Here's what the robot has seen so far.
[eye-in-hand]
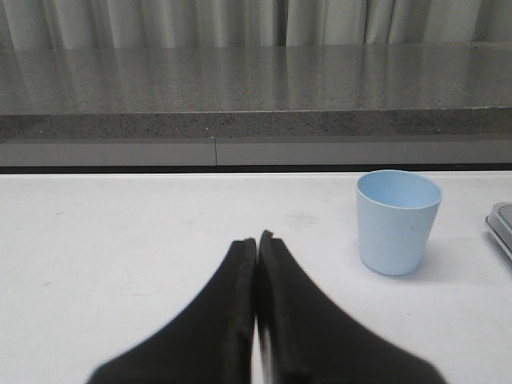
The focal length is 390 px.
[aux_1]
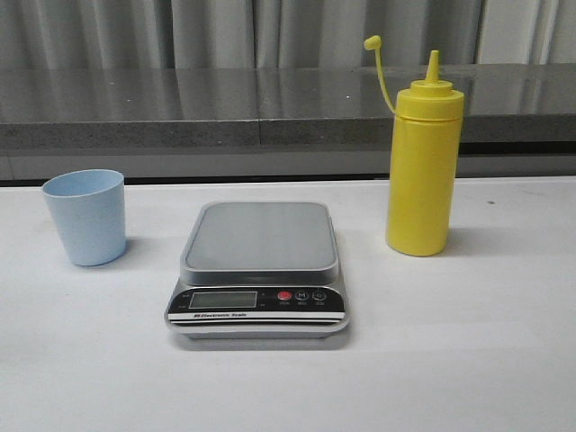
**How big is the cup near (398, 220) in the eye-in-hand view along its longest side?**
10 centimetres.

